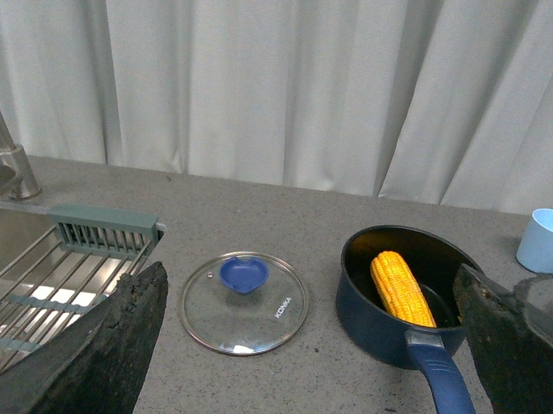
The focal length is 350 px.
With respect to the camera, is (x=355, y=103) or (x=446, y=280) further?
(x=355, y=103)

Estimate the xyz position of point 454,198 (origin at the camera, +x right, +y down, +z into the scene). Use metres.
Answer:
(0.357, -0.028, 0.687)

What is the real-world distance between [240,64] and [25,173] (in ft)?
1.434

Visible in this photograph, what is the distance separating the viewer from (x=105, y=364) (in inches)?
2.72

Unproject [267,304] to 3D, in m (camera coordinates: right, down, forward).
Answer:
(-0.011, 0.120, 0.454)

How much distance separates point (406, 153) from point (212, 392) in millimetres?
507

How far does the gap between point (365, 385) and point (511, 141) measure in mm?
495

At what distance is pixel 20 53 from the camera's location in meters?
0.636

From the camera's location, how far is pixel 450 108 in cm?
59.7

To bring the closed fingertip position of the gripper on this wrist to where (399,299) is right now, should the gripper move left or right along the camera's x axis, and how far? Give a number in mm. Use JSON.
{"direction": "right", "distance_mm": 131}

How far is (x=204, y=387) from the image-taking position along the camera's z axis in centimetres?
35.7

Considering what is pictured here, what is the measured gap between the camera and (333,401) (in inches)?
13.89

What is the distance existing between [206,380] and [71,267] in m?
0.367

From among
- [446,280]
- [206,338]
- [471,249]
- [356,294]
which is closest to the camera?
[356,294]

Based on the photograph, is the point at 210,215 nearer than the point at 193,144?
Yes

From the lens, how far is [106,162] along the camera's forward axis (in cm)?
77.1

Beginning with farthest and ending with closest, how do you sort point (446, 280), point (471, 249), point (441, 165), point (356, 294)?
point (441, 165) > point (471, 249) > point (446, 280) > point (356, 294)

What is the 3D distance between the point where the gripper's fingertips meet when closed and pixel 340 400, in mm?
312

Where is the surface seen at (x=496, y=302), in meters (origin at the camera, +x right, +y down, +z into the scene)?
(0.052, 0.021, 0.081)

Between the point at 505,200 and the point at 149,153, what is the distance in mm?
731

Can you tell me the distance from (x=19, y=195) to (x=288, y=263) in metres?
0.518

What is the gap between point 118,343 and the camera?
7.3 cm

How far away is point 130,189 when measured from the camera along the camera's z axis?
2.236ft

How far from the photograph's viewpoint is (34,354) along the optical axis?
0.210ft

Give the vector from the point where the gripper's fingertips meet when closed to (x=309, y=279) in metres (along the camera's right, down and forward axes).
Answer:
(0.038, 0.079, 0.398)

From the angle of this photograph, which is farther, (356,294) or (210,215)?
(210,215)

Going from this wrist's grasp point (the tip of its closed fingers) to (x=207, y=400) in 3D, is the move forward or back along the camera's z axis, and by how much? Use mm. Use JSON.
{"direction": "forward", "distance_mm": 245}
